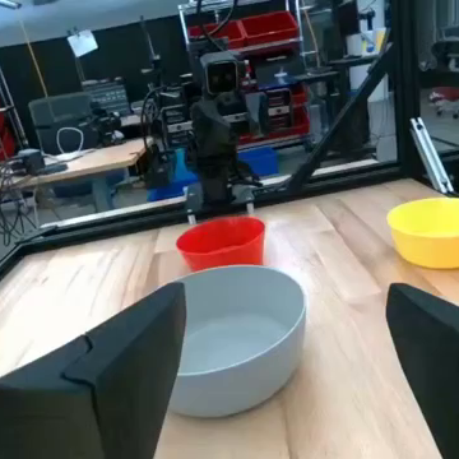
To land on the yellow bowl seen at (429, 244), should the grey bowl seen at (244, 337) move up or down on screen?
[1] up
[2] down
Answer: [1]
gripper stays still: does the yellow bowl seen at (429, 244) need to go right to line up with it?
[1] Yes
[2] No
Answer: [2]
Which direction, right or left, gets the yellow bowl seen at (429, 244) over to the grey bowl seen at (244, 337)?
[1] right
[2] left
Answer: [2]
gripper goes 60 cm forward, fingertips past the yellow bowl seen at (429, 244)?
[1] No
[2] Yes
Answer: [2]
